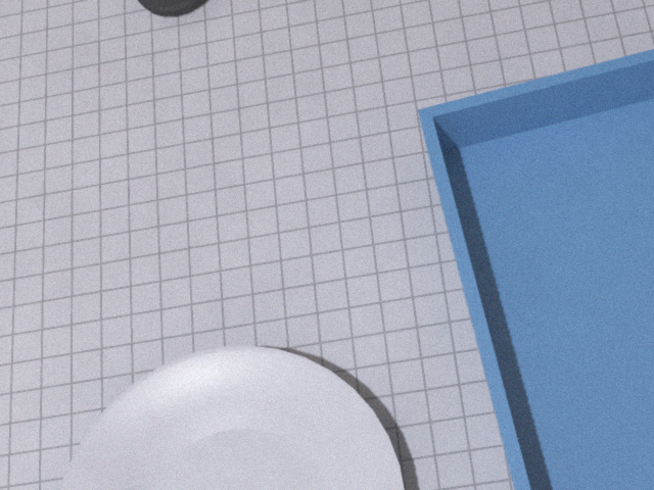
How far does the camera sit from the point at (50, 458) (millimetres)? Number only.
603
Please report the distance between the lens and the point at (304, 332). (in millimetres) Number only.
606
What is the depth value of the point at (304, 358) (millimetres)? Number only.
574
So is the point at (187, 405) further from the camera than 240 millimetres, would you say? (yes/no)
yes
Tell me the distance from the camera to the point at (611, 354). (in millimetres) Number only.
565
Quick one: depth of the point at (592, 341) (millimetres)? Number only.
570
